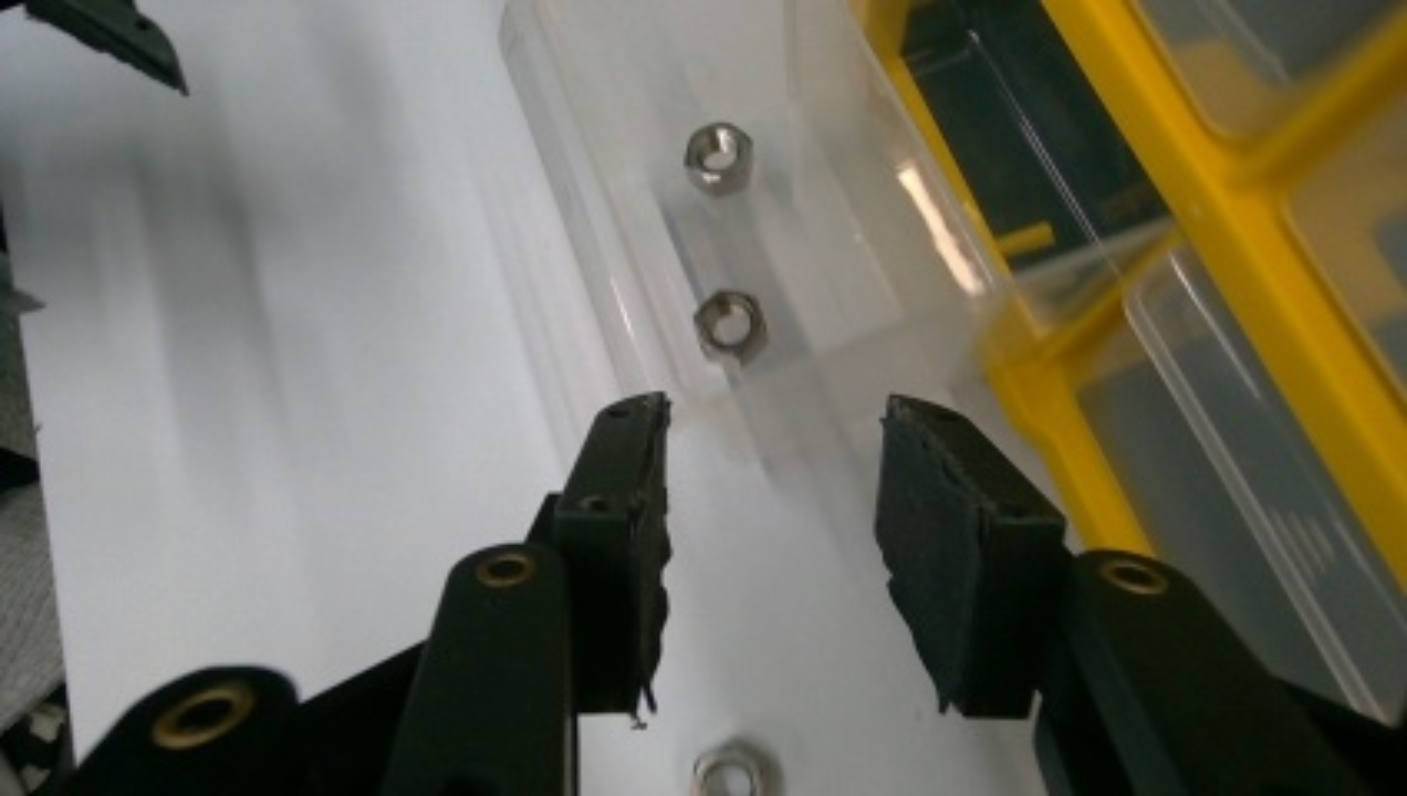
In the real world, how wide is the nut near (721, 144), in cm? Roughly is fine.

2 cm

